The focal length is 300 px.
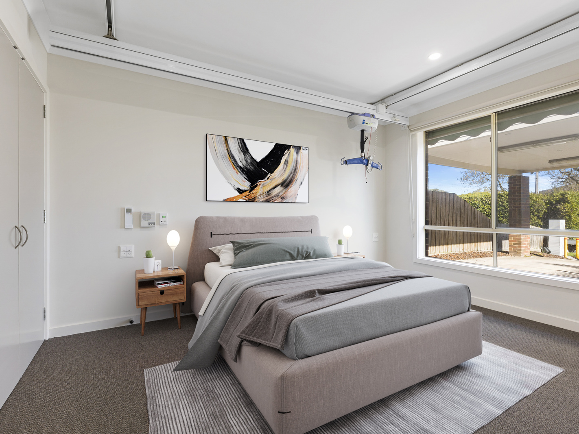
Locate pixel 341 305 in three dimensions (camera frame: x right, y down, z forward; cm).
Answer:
(31, 53, 178)

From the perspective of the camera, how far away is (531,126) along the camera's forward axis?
330cm

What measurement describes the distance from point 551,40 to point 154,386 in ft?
13.9

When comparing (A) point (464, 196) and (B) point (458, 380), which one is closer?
(B) point (458, 380)

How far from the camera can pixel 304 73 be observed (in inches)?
136

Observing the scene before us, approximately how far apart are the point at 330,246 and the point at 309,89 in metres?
2.10

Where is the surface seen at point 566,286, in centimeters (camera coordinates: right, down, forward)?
(273, 68, 294)

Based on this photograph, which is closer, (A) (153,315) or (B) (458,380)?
(B) (458,380)

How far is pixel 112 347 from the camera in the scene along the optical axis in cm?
255

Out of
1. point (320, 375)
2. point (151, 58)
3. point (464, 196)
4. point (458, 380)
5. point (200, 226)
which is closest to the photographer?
point (320, 375)

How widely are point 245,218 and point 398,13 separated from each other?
246 cm

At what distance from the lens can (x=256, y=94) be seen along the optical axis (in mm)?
3636

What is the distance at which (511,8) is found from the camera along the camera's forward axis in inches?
92.2

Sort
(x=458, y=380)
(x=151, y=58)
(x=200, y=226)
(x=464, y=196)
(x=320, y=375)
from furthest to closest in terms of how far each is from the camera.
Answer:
(x=464, y=196), (x=200, y=226), (x=151, y=58), (x=458, y=380), (x=320, y=375)

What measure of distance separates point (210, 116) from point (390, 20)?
2051 millimetres

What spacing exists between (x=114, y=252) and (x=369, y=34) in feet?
10.5

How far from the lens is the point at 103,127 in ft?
9.64

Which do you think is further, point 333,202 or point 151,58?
point 333,202

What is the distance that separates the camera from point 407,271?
2.54 m

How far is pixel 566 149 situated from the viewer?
304 cm

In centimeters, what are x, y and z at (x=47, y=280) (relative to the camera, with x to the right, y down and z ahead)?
(-218, 57, 270)

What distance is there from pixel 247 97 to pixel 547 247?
3.79 meters

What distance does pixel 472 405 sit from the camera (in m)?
1.78
